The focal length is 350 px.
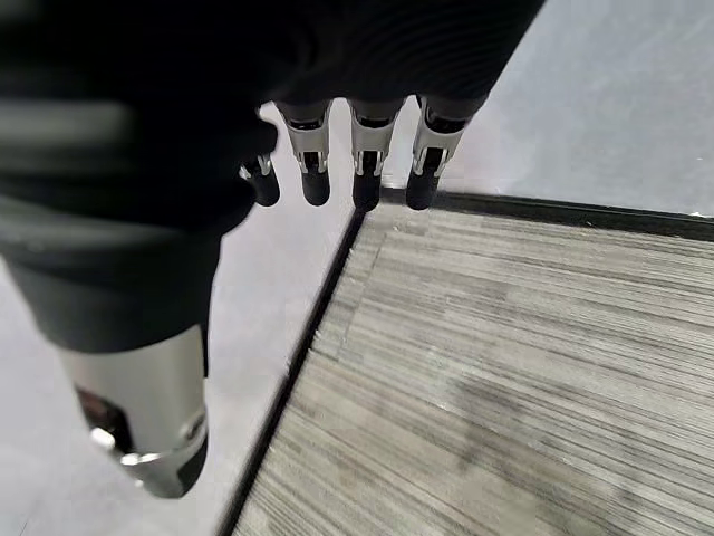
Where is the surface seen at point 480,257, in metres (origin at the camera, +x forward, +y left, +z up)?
(0.697, -0.278, 0.052)

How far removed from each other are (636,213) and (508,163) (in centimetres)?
20.8

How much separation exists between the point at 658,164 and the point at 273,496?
85.4cm

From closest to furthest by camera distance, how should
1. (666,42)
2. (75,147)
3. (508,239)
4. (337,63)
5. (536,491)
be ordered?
(75,147), (337,63), (666,42), (536,491), (508,239)

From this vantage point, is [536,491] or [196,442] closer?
[196,442]

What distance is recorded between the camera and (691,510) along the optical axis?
0.444 m

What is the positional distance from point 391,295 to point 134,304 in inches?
28.11

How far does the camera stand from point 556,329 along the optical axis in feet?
1.950

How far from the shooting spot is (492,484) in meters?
0.560

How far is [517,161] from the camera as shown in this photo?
1.853 feet

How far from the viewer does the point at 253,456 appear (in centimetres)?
74.3

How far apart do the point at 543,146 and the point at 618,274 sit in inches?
9.81

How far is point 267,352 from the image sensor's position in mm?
697

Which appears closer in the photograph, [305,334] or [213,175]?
[213,175]

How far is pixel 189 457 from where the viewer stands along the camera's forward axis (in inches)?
3.29

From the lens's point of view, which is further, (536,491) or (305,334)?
(305,334)

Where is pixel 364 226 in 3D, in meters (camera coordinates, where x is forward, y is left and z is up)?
(0.850, -0.061, 0.140)

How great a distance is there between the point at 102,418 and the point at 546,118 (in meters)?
0.578

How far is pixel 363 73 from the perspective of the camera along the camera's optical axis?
75 mm

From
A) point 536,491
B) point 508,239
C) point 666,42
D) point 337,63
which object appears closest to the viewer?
point 337,63

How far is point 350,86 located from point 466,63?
2.5 centimetres

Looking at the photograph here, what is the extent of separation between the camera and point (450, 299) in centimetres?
69.7

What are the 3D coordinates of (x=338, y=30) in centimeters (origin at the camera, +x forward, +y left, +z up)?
(6.5, 0.0, 4.6)
